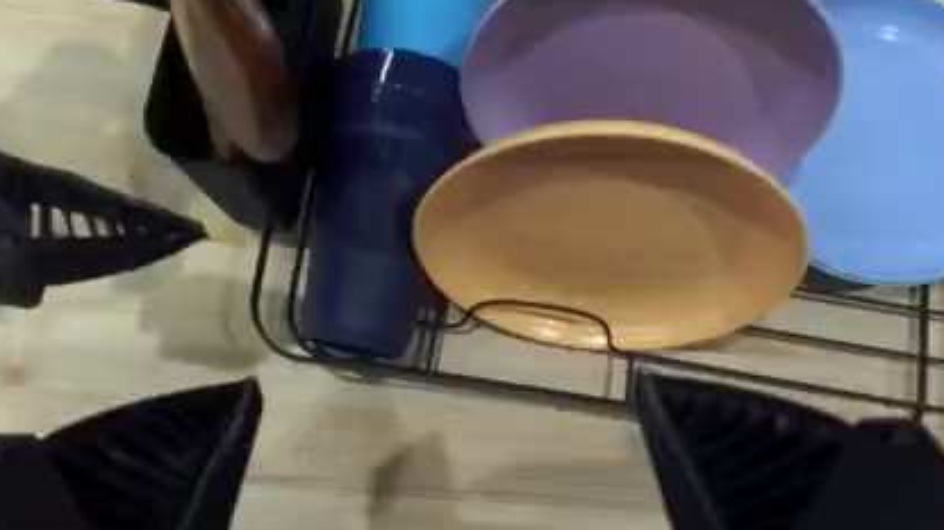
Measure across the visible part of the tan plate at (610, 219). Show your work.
Physical size ≈ 17.0 cm
Edge pixels: (415, 235), (804, 235)
Apparent size = 804 - 415 = 389 px
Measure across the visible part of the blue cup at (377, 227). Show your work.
Physical size ≈ 15.1 cm
Edge pixels: (350, 356), (414, 56)
Apparent size = √((414 - 350)² + (356 - 56)²) = 307 px
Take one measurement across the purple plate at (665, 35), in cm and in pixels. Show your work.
Physical size ≈ 16.1 cm
Edge pixels: (478, 31), (839, 75)
Apparent size = √((839 - 478)² + (75 - 31)²) = 364 px
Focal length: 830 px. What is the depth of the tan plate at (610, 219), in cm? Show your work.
Distance from the camera = focal length · physical size / apparent size = 830 · 17.0 / 389 = 36.3 cm
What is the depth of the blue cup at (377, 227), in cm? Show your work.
Distance from the camera = focal length · physical size / apparent size = 830 · 15.1 / 307 = 40.8 cm
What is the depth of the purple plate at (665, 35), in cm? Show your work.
Distance from the camera = focal length · physical size / apparent size = 830 · 16.1 / 364 = 36.7 cm
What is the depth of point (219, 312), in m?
0.48
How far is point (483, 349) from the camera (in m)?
0.47
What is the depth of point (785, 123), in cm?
40.8
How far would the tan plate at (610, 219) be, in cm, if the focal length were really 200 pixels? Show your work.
Distance from the camera = focal length · physical size / apparent size = 200 · 17.0 / 389 = 8.7 cm
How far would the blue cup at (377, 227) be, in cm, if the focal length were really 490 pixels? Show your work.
Distance from the camera = focal length · physical size / apparent size = 490 · 15.1 / 307 = 24.1 cm
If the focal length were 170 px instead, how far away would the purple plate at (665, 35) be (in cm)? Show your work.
Distance from the camera = focal length · physical size / apparent size = 170 · 16.1 / 364 = 7.5 cm
